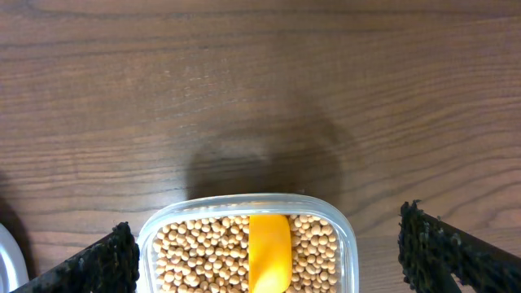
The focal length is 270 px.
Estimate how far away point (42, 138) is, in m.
0.250
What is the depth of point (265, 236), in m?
0.188
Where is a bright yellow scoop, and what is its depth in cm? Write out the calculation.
Position in the image: (270, 236)
Edge pixels: (249, 254), (291, 253)
Span in the image = √((291 − 249)² + (254 − 253)²) = 42 px
Real span ≈ 3.0 cm
Distance = focal length × real span ÷ span in the image = 270 × 3.0 ÷ 42 = 19.3 cm
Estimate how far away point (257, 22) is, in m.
0.230
